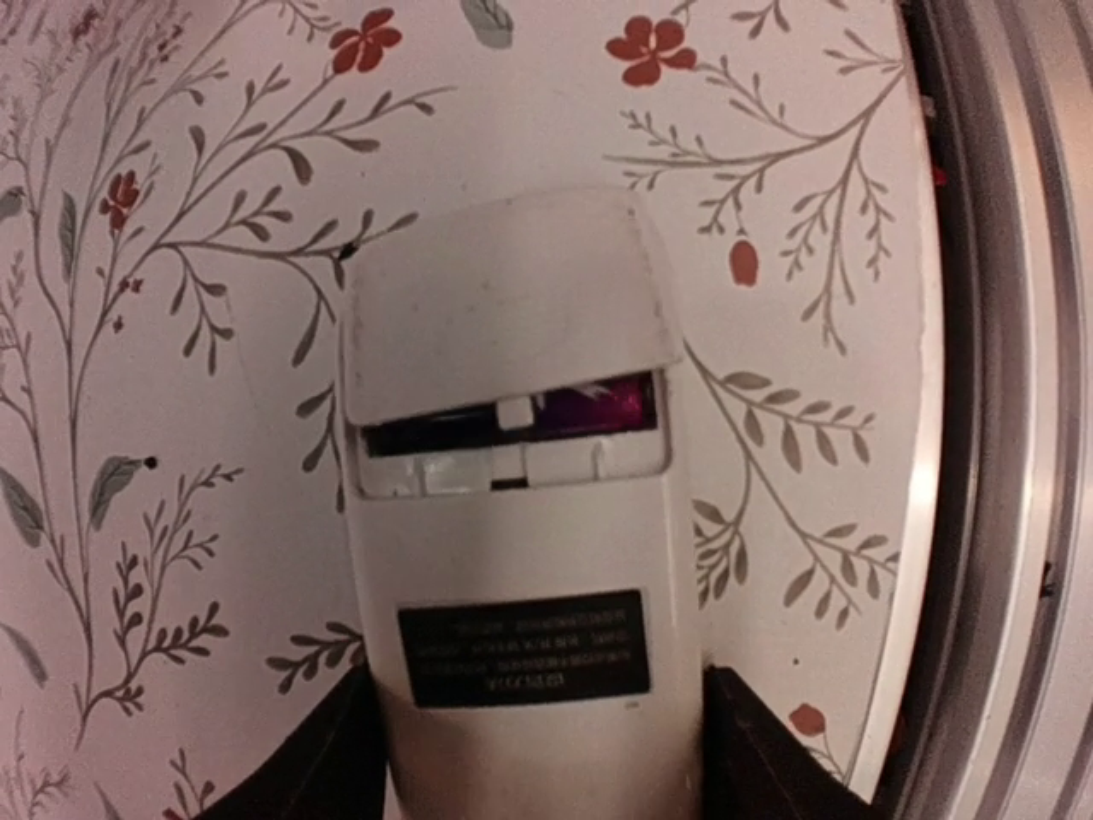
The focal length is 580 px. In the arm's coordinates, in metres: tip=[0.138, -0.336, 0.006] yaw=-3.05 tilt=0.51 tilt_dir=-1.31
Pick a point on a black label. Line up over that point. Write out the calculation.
Black label: at (549, 650)
Where the gripper would land: (543, 696)
Gap right in the picture ≈ 0.002 m
Gap up in the picture ≈ 0.015 m
Picture right, in the arm's axes = (cos(yaw), sin(yaw)) = (cos(-3.05), sin(-3.05)) = (-0.996, -0.091)
Picture up, in the arm's axes = (-sin(yaw), cos(yaw)) = (0.091, -0.996)
Move = gap right × picture right + gap up × picture up = 0.002 × (-0.996, -0.091) + 0.015 × (0.091, -0.996) = (-0.001, -0.015) m
New position = tip + move = (0.138, -0.336) + (-0.001, -0.015) = (0.137, -0.351) m
Distance to move = √((-0.001)² + (-0.015)²) = 0.015 m
Lined up before the move (within 0.02 m)? 0.015 < 0.02, so yes
